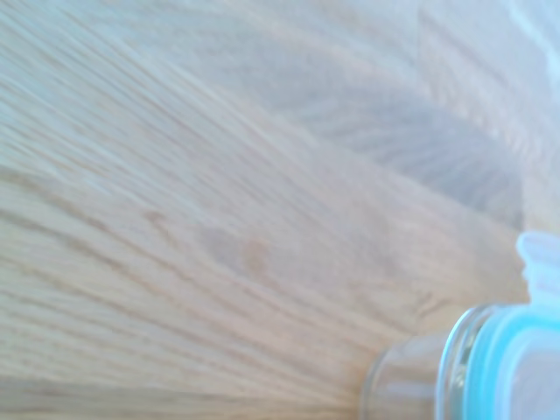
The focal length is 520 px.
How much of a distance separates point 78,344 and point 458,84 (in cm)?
24.8

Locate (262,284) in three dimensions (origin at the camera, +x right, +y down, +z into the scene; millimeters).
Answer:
(-8, 25, 182)

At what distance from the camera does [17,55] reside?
145 mm

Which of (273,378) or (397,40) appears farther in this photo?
(397,40)

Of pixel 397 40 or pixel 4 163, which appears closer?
pixel 4 163

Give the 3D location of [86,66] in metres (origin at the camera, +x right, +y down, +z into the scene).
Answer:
(-0.060, -0.044, 0.157)

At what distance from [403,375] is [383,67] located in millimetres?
148

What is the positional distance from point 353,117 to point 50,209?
5.44 inches

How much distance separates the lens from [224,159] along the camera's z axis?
18.3 centimetres

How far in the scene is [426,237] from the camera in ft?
0.82

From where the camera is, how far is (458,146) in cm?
28.7

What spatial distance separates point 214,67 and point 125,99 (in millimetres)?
39

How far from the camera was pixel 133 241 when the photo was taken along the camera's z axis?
15.5cm

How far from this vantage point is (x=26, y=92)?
0.14 metres

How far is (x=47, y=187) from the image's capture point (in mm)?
142

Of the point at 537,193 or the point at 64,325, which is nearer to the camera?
the point at 64,325

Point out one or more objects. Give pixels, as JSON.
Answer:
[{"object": "clear food container", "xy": [411, 386]}]

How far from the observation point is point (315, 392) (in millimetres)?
187
